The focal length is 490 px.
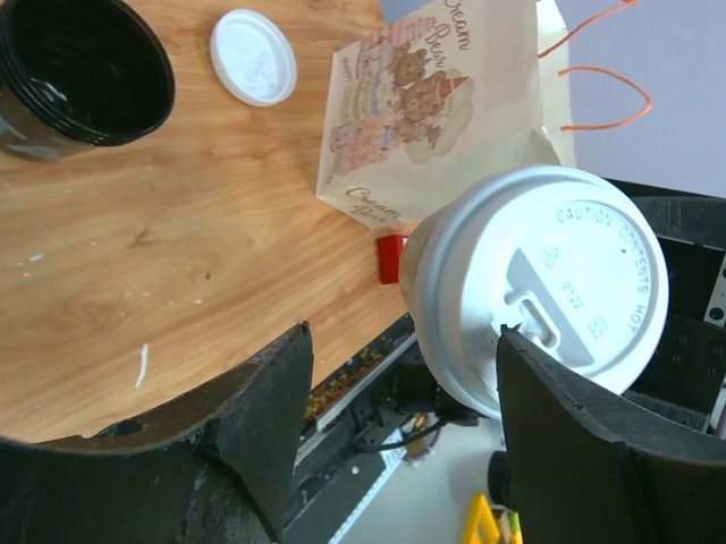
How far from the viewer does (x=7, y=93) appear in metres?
0.272

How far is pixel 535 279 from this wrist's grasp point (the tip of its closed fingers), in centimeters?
4.6

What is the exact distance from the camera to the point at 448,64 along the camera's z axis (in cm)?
51.2

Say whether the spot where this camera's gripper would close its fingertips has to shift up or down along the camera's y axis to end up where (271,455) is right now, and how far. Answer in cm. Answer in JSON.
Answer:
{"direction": "down", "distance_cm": 1.9}

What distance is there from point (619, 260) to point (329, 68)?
560mm

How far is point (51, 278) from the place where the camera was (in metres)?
0.359

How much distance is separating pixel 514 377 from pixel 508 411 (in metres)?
0.011

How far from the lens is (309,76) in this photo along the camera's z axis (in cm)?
60.3

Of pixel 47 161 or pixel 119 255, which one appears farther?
pixel 119 255

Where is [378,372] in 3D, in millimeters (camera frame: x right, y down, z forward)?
(21, 127, 622)

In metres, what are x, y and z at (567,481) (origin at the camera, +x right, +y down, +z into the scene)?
(0.034, 0.035, 0.079)

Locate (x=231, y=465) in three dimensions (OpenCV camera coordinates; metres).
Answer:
(-0.020, 0.030, 0.079)

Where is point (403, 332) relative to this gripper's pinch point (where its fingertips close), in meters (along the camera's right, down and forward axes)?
(0.047, 0.068, 0.554)

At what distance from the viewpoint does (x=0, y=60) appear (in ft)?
0.860

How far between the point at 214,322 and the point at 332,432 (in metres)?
0.192

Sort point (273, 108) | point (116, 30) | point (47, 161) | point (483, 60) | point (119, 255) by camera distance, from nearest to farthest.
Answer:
point (116, 30), point (47, 161), point (119, 255), point (483, 60), point (273, 108)

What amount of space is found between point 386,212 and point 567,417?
53.2 centimetres

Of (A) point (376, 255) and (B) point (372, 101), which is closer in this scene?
(B) point (372, 101)

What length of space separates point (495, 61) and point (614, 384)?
0.403 m

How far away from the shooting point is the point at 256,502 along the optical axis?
0.301 feet

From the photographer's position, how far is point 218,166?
1.581 ft

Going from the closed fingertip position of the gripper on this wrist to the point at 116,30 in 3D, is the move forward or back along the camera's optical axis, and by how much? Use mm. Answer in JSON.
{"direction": "forward", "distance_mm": 169}

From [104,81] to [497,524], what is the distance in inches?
32.03

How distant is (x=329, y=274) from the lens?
1.914 ft

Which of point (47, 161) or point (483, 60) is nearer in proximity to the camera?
point (47, 161)

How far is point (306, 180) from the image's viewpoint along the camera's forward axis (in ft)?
1.887

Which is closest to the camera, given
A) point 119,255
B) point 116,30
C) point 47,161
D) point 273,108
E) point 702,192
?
point 116,30
